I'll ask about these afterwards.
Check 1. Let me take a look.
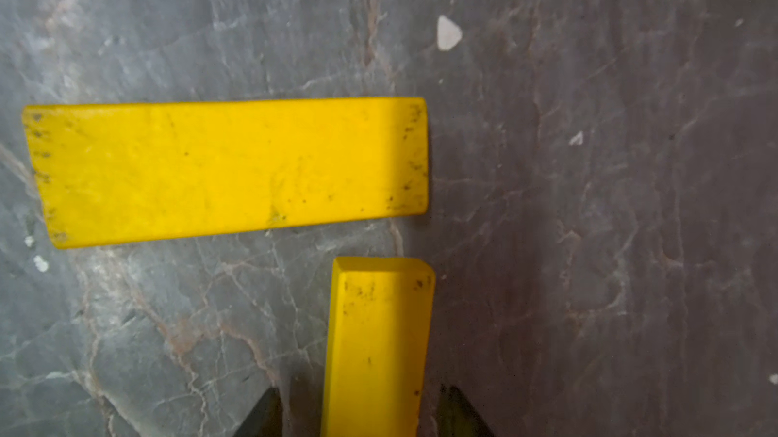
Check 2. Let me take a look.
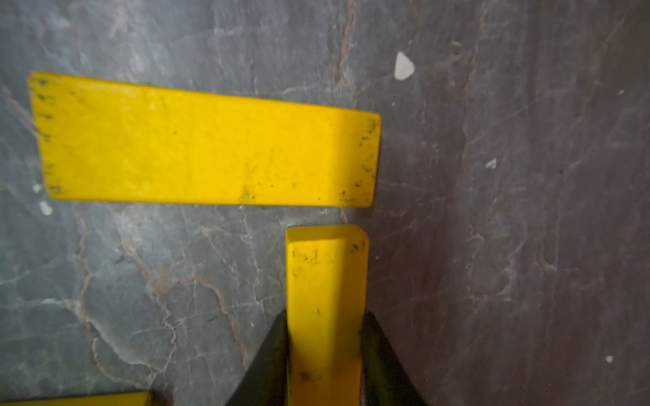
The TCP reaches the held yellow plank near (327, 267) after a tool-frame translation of 0.1cm right, 3.0cm up and 0.1cm forward.
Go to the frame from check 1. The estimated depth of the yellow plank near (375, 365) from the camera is 8.6cm.
